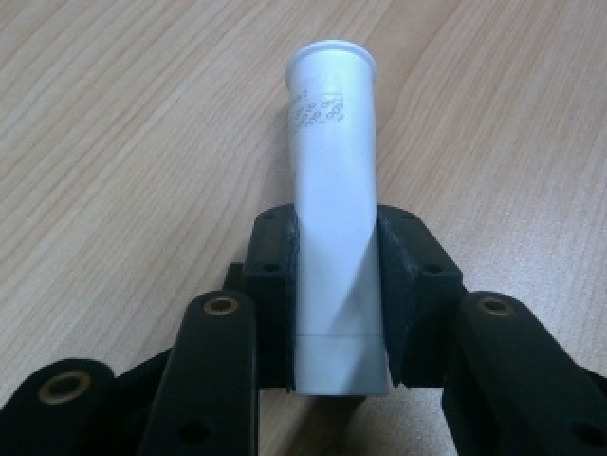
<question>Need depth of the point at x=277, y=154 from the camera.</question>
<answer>12.7 centimeters</answer>
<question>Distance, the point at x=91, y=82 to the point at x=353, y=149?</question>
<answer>10.1 centimeters</answer>
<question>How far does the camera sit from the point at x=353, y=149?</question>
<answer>9.0 centimeters</answer>
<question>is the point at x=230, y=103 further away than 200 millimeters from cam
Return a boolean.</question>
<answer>false</answer>
